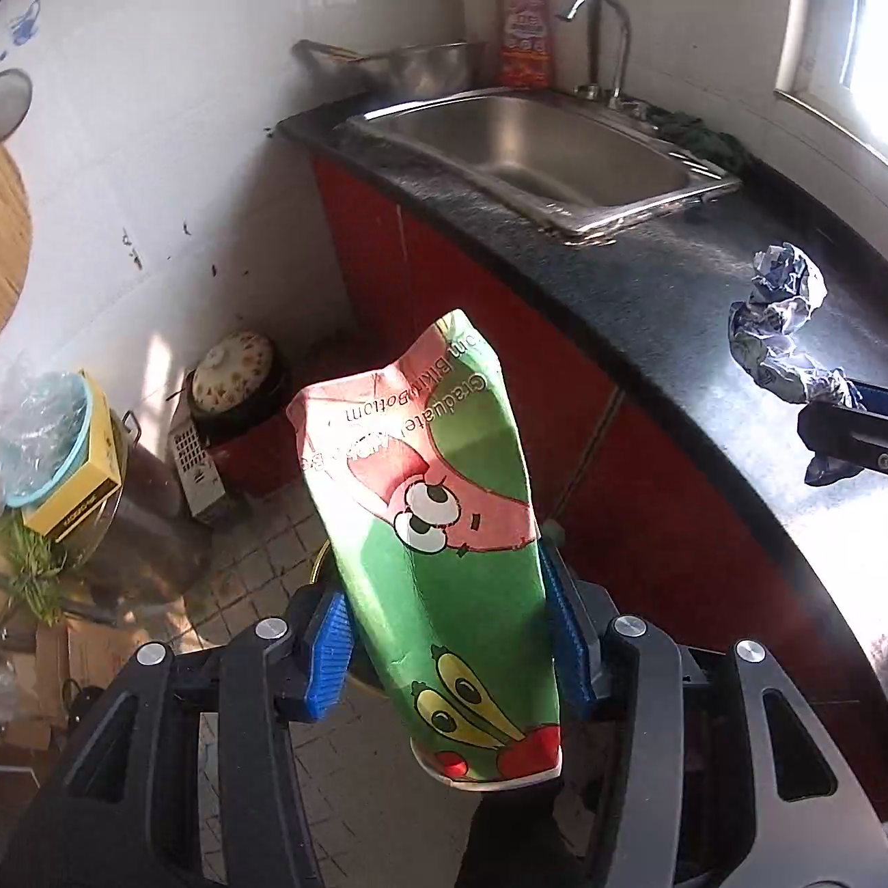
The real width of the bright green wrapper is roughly forty-seven millimetres.
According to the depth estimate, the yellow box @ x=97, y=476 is five hundred ninety-two millimetres from the camera.
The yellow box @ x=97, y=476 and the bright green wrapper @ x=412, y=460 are eight hundred twenty-three millimetres apart.
